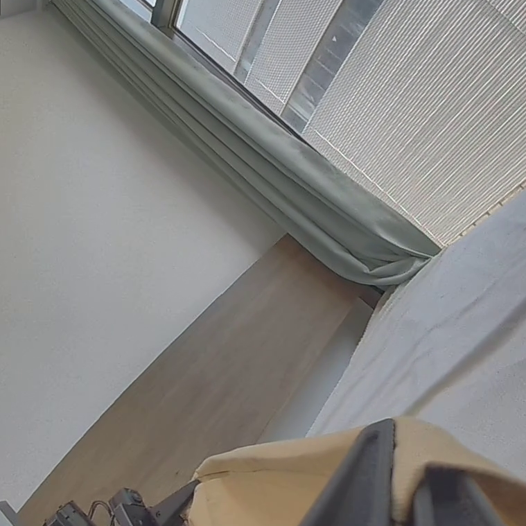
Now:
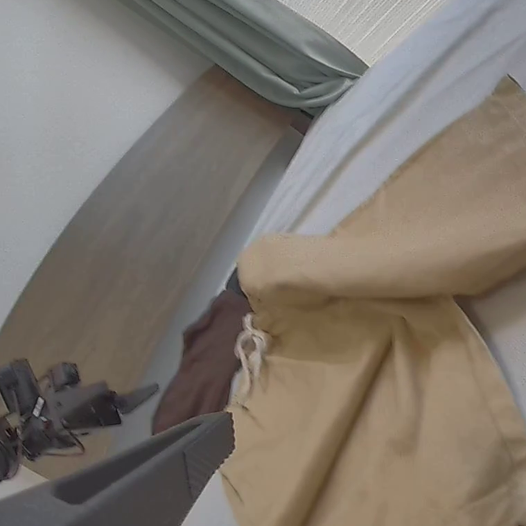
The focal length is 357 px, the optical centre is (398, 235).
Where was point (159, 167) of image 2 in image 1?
[228, 338]
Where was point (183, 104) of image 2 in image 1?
[256, 272]
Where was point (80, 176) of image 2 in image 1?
[148, 336]
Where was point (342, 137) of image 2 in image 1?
[417, 345]
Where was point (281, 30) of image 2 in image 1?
[354, 209]
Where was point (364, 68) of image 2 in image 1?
[436, 250]
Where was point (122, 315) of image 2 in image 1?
[176, 487]
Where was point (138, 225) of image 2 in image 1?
[201, 397]
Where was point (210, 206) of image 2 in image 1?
[275, 383]
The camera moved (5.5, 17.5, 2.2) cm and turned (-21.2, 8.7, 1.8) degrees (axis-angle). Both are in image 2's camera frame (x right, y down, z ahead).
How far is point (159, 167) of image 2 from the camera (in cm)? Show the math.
Match in image 1: (228, 338)
Lens distortion: too large to triangulate
Depth ≈ 100.0 cm
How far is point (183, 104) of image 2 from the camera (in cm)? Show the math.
Match in image 1: (256, 272)
Lens distortion: too large to triangulate
Depth ≈ 111.5 cm
